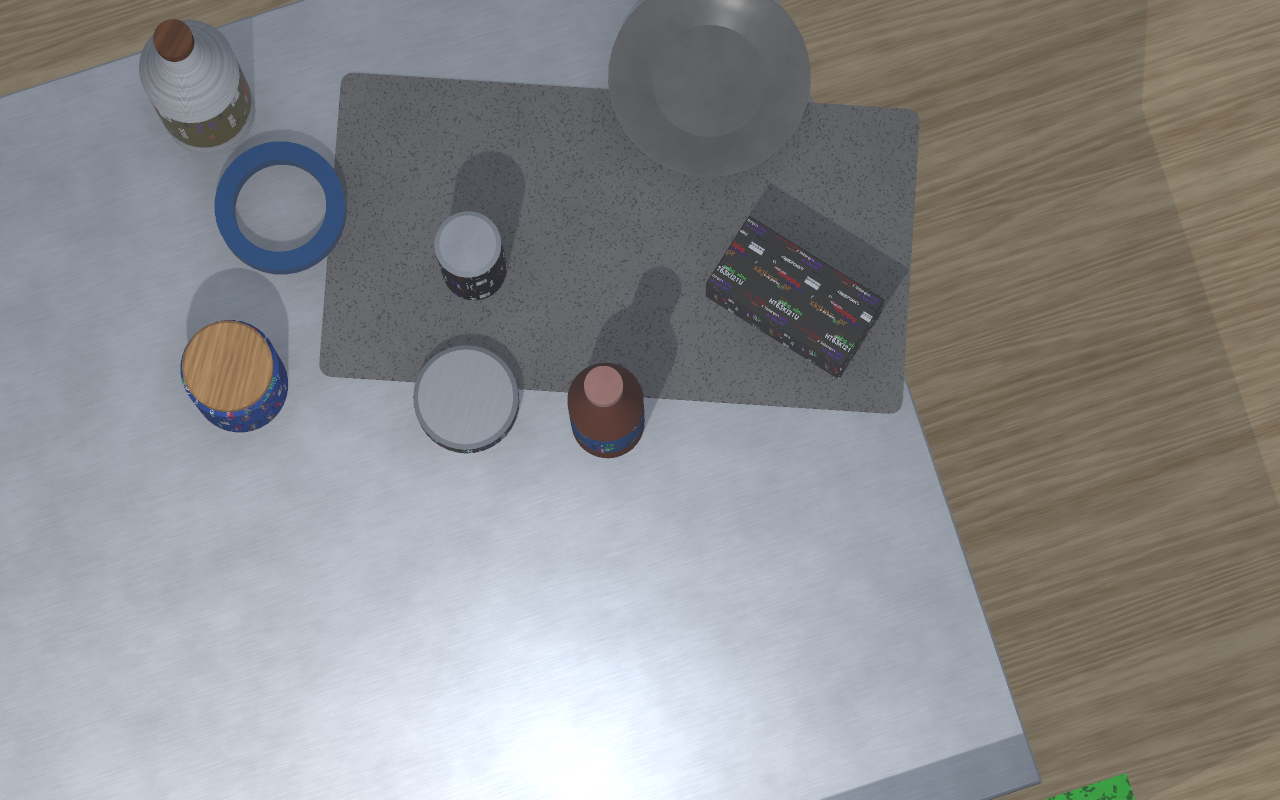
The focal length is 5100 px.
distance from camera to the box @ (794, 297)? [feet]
Around 13.4 feet
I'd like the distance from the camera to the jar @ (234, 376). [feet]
Around 13.2 feet
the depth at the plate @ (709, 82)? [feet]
Around 13.7 feet
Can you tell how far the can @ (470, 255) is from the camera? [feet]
Around 13.2 feet
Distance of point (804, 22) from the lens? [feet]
Around 16.8 feet
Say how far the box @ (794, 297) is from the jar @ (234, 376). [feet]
Around 1.5 feet
